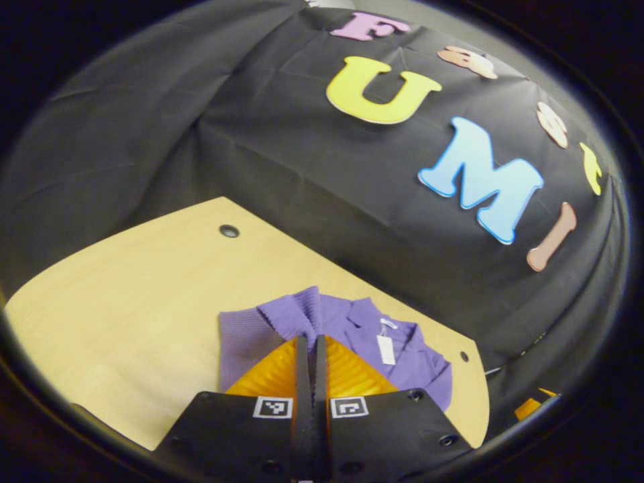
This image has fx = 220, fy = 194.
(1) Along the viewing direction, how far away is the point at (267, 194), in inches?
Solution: About 29.6 in
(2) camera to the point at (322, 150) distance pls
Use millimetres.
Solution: About 644 mm
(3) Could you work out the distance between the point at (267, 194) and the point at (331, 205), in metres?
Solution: About 0.247 m
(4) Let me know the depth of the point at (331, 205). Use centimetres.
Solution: About 68.9 cm
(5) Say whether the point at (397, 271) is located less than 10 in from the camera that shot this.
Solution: No
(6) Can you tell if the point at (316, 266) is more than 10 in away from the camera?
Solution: Yes
